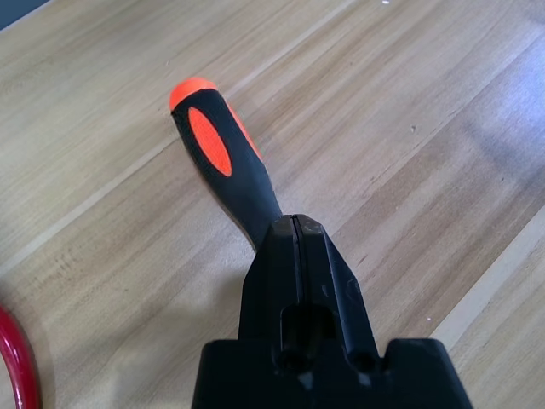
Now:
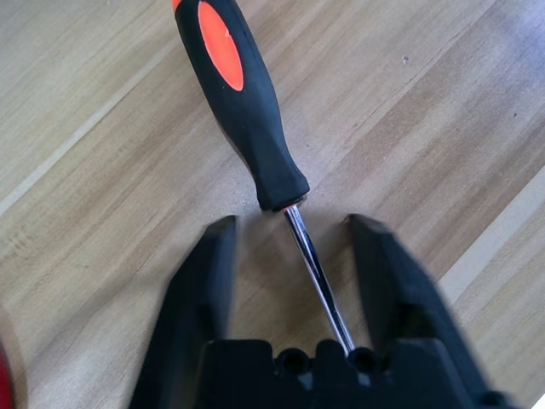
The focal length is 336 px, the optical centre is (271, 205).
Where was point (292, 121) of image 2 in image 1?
[319, 172]
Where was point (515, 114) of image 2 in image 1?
[503, 179]
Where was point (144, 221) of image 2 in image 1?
[183, 250]
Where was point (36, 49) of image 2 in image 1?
[101, 97]
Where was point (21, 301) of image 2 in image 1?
[60, 320]
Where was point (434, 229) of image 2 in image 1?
[439, 272]
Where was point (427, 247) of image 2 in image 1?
[434, 287]
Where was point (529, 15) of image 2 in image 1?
[509, 103]
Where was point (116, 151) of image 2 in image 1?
[163, 187]
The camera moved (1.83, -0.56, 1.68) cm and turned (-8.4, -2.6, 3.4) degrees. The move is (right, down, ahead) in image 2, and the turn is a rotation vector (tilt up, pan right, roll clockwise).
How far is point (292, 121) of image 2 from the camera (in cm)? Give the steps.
Match in image 1: (319, 172)
Lens distortion: small
With the camera's turn undone = (319, 172) rotated by (8.4, 2.6, -3.4) degrees = (333, 117)
Disparity in x = 333 - 292 = 41 px
Pixels from centre = 333 - 271 = 62 px
Depth = (focal length * move right - pixels from centre * move ahead) / disparity = (336 * 1.83 - 62 * 1.68) / 41 = (614.88 - 104.16) / 41 = 510.72 / 41 = 12.5 cm
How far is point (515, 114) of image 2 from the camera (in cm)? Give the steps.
Match in image 1: (503, 179)
Lens distortion: small
With the camera's turn undone = (503, 179) rotated by (8.4, 2.6, -3.4) degrees = (529, 112)
Disparity in x = 529 - 515 = 14 px
Pixels from centre = 529 - 271 = 258 px
Depth = (focal length * move right - pixels from centre * move ahead) / disparity = (336 * 1.83 - 258 * 1.68) / 14 = (614.88 - 433.44) / 14 = 181.44 / 14 = 13.0 cm
